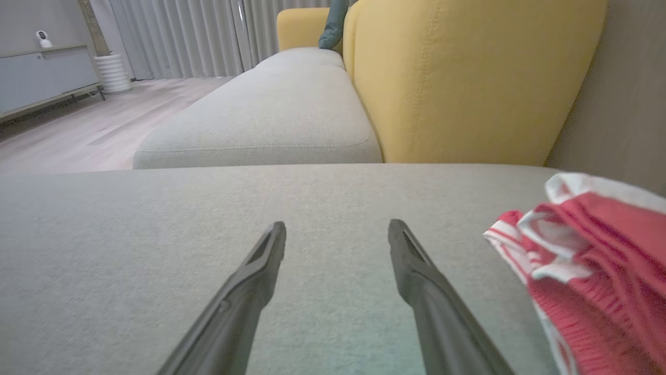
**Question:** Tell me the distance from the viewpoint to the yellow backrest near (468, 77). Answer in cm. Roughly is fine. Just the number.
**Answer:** 40

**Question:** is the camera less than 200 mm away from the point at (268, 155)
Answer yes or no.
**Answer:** No.

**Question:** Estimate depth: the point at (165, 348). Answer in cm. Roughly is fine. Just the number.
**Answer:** 15

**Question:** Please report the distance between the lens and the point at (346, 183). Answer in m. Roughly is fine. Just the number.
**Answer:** 0.31

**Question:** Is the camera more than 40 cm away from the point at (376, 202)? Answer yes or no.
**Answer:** No.

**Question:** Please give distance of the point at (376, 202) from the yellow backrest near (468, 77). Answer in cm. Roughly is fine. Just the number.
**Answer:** 29

